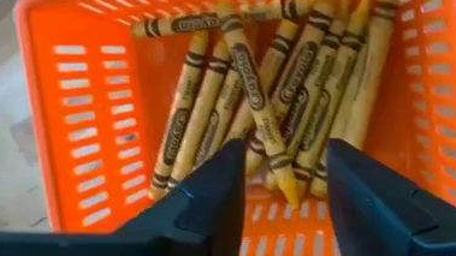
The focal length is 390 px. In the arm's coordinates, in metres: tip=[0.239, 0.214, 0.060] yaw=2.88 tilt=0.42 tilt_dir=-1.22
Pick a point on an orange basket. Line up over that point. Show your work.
Orange basket: at (102, 73)
Where the gripper would land: (311, 134)
Error right in the image ≈ -0.089 m
Error up in the image ≈ 0.026 m
Image right, in the arm's axes = (cos(yaw), sin(yaw)) = (cos(2.88), sin(2.88)) = (-0.966, 0.259)
Image up, in the arm's axes = (-sin(yaw), cos(yaw)) = (-0.259, -0.966)
Move = error right × image right + error up × image up = -0.089 × (-0.966, 0.259) + 0.026 × (-0.259, -0.966) = (0.079, -0.048) m
Target = tip + move = (0.239, 0.214) + (0.079, -0.048) = (0.318, 0.166) m
Distance to move = √(0.079² + (-0.048)²) = 0.092 m
Lined up to begin with (within 0.02 m)? 0.092 ≥ 0.02, so no
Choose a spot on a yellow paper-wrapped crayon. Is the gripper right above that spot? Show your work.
Yellow paper-wrapped crayon: at (236, 40)
Where the gripper would land: (311, 134)
Error right in the image ≈ -0.029 m
Error up in the image ≈ 0.040 m
Image right, in the arm's axes = (cos(yaw), sin(yaw)) = (cos(2.88), sin(2.88)) = (-0.966, 0.259)
Image up, in the arm's axes = (-sin(yaw), cos(yaw)) = (-0.259, -0.966)
Move = error right × image right + error up × image up = -0.029 × (-0.966, 0.259) + 0.040 × (-0.259, -0.966) = (0.018, -0.046) m
Target = tip + move = (0.239, 0.214) + (0.018, -0.046) = (0.257, 0.168) m
Distance to move = √(0.018² + (-0.046)²) = 0.049 m
Lined up (within 0.02 m)? 0.049 ≥ 0.02, so no
